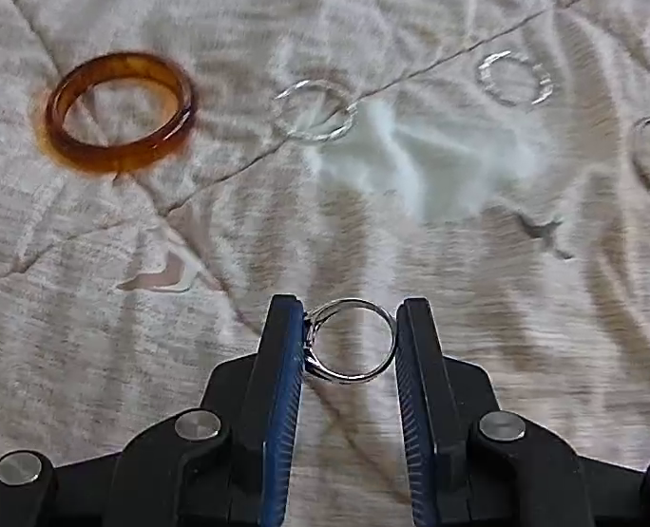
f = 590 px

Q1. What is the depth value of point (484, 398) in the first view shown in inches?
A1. 3.6

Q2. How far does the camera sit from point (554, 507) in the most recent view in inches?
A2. 2.6

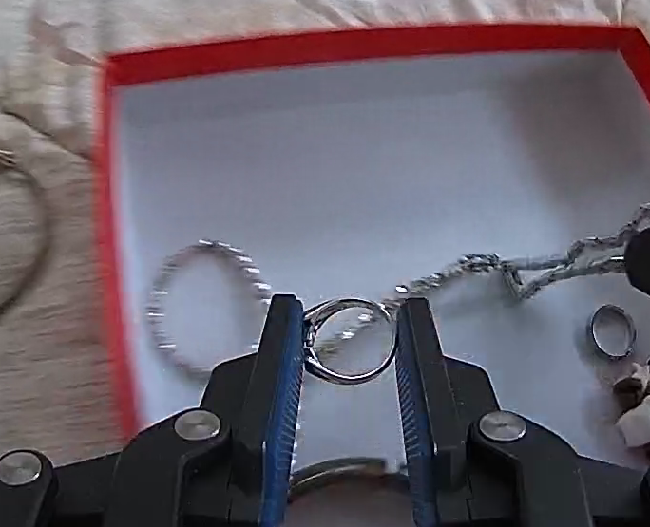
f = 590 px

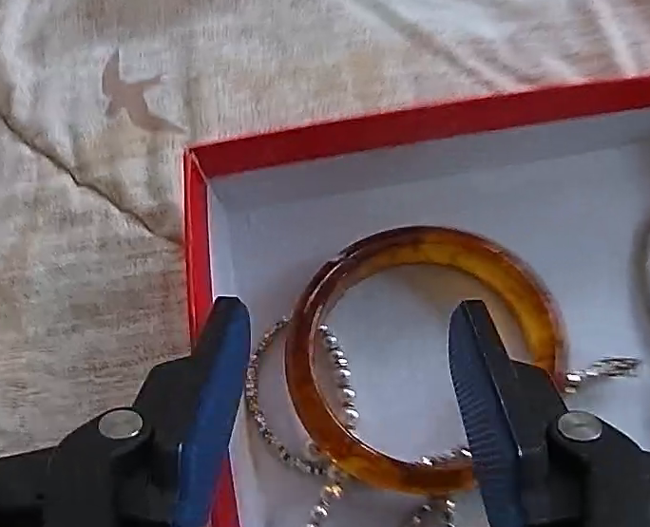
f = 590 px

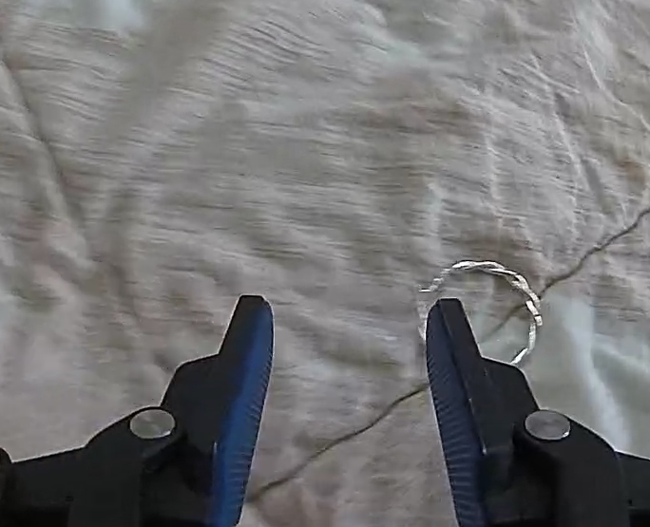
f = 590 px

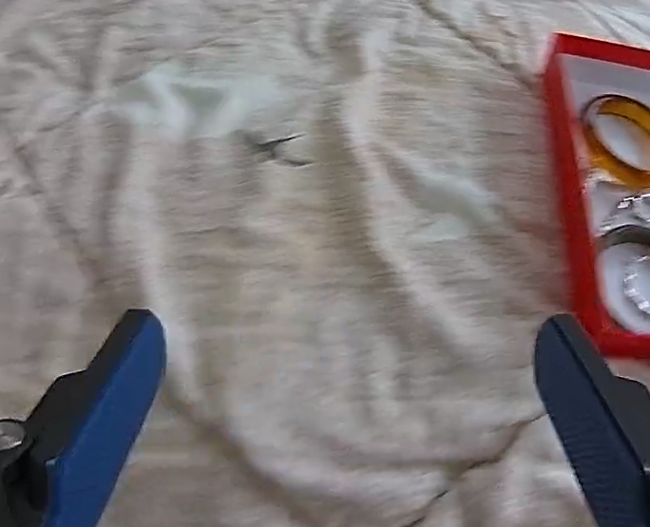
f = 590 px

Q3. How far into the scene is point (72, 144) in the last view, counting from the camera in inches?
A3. 12.5

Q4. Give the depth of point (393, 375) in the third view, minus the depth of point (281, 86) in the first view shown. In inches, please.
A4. -4.6

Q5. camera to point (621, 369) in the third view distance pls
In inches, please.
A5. 6.1

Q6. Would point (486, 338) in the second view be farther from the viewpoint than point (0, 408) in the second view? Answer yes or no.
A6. Yes.

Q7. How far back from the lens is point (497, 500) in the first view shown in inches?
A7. 2.9

